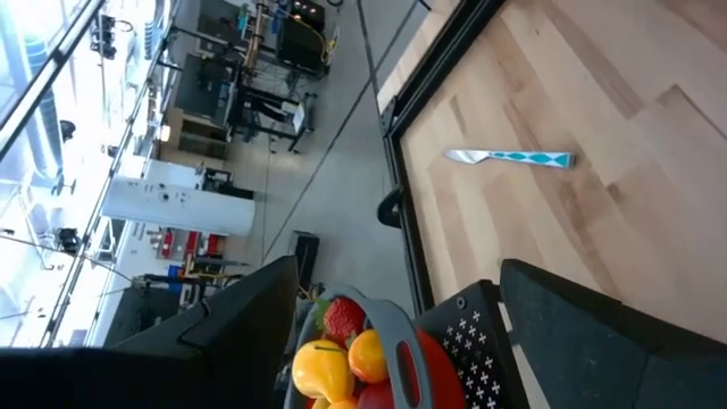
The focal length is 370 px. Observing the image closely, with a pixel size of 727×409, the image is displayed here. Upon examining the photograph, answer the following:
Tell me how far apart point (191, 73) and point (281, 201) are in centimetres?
188.1

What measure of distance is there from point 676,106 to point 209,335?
377 mm

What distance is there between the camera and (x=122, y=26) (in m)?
4.314

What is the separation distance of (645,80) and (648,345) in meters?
0.356

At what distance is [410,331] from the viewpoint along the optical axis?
200mm

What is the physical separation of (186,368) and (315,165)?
401.4 cm

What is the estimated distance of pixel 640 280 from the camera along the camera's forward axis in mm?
295

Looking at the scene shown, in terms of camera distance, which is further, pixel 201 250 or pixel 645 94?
pixel 201 250

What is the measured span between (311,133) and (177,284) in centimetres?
224.8

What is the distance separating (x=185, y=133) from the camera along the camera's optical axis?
15.868 ft

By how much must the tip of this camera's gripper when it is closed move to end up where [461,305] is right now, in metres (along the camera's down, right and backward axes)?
(0.055, 0.063, -0.171)

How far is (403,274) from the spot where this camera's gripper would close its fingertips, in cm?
206.8

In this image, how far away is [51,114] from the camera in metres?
3.626

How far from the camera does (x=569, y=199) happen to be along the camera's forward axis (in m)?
0.365

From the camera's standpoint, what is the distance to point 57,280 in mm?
4023

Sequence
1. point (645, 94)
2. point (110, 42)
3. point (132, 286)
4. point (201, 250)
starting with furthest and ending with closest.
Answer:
point (201, 250)
point (110, 42)
point (132, 286)
point (645, 94)

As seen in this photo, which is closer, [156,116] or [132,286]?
[132,286]

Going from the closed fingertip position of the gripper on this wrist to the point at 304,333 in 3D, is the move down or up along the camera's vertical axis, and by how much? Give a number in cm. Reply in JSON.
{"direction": "down", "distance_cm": 9.8}

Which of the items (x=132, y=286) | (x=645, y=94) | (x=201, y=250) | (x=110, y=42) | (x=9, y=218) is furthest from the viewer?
(x=201, y=250)

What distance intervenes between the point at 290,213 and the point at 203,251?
1.728m

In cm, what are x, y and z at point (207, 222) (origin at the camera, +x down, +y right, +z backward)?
(19.3, -215.1, -494.9)

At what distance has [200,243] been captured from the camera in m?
5.195

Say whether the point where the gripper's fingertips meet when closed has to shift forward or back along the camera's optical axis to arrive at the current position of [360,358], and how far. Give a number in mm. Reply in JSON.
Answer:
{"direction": "forward", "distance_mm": 115}

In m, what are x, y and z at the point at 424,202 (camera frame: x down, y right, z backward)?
(-0.008, 0.093, -0.593)

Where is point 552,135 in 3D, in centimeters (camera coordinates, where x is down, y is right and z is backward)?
(-7.8, 20.2, -39.6)

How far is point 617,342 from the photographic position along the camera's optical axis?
63mm
